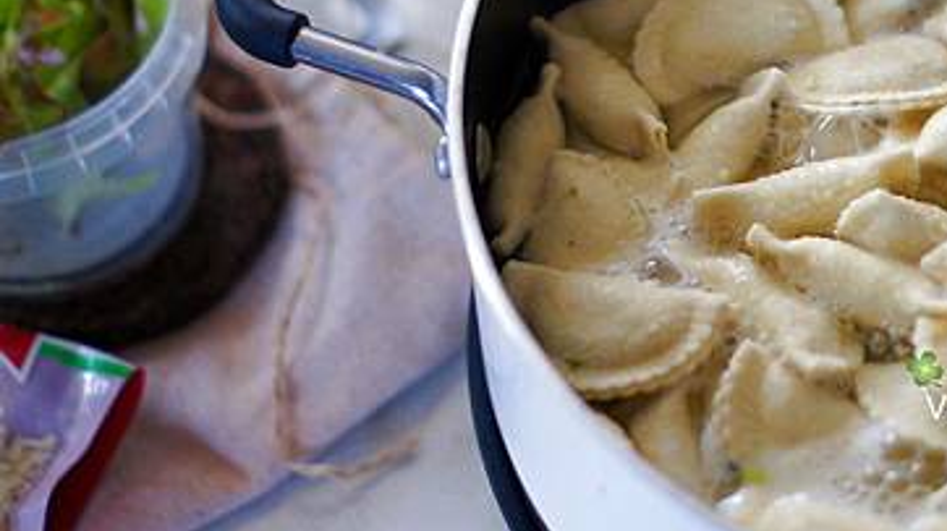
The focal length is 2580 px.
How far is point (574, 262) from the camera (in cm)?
60.9
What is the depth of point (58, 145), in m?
0.68
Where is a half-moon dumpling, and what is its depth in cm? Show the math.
Location: (799, 194)
Endpoints: (694, 223), (914, 166)
Apparent size = sqrt((914 - 694)^2 + (223 - 166)^2) = 227 px
Real size: about 5.4 cm
Depth = focal length * real size / apparent size = 2580 * 5.4 / 227 = 61.4 cm
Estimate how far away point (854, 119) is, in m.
0.63
